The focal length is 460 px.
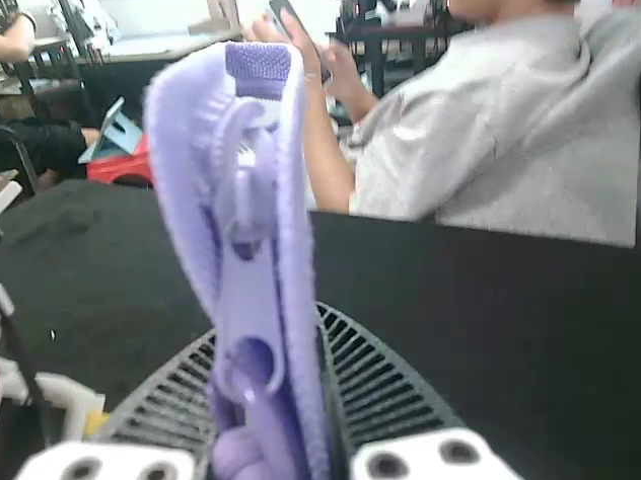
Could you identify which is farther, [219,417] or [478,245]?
[478,245]

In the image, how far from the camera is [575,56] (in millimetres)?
462

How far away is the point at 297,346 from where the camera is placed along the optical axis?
9.1cm

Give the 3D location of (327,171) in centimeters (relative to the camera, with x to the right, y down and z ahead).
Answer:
(0.8, -8.8, 58.7)

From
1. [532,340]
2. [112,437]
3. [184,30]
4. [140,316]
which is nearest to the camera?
[112,437]

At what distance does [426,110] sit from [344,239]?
17.8 cm

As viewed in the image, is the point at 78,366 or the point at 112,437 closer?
the point at 112,437

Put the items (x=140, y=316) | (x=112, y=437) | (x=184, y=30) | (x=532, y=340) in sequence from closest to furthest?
(x=112, y=437)
(x=532, y=340)
(x=140, y=316)
(x=184, y=30)

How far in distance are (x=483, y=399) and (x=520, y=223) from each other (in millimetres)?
231

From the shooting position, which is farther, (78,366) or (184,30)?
(184,30)

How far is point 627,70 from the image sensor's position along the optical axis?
0.406 m

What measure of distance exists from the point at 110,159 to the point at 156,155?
5.799 ft

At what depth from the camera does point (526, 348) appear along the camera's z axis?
31.6 centimetres

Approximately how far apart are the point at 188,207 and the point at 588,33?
52.8 centimetres

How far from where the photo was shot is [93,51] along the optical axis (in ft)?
6.932

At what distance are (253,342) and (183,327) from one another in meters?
0.318

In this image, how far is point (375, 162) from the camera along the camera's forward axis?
1.809 ft

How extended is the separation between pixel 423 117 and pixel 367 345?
44.4cm

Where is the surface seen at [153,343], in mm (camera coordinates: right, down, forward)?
(-136, 85, 376)

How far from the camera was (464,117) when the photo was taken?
0.478m

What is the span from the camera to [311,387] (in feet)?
0.300

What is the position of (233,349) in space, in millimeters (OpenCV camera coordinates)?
(-17, 21, 89)

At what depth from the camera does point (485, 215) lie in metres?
0.476
